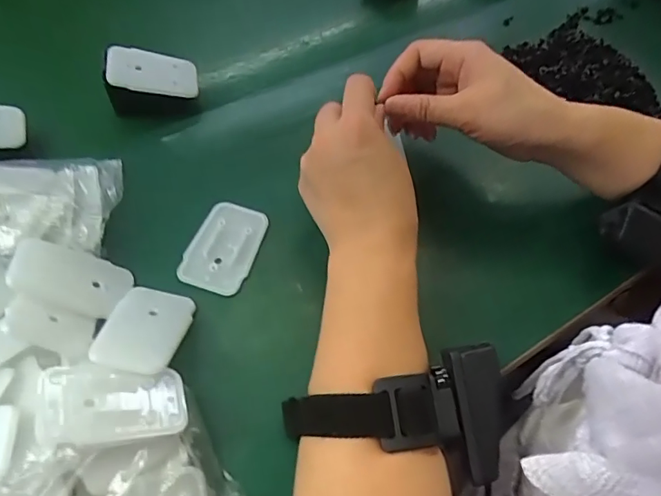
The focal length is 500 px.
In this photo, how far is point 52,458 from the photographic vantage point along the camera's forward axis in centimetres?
22.5

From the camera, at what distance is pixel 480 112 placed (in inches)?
12.62

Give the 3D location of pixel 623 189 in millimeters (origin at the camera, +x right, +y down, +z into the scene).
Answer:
(199, -40, 339)

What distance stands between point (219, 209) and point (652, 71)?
0.451 metres

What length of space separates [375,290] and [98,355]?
6.16 inches

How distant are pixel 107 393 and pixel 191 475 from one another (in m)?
0.060

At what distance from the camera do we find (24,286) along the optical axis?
278 millimetres

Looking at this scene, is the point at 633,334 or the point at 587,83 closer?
the point at 633,334

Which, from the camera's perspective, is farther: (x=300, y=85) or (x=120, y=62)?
(x=300, y=85)

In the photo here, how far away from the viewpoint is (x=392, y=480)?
0.231 meters

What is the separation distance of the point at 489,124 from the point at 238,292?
197 mm

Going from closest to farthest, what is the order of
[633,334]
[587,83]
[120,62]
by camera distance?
[633,334], [120,62], [587,83]

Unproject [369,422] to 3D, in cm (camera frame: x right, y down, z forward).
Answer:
(1.9, 8.5, 24.2)

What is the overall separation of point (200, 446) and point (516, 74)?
0.292 metres

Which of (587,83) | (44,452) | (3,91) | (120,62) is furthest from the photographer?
(3,91)

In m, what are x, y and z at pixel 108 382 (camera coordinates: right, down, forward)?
(-0.116, 0.070, 0.260)

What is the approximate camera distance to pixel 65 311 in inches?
11.28

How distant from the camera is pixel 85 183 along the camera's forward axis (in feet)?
1.109

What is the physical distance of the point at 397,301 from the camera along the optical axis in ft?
0.880

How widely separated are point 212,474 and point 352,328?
0.110 meters

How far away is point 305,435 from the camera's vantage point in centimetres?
25.8

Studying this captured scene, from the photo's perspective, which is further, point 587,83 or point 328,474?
point 587,83

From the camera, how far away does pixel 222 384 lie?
303 mm
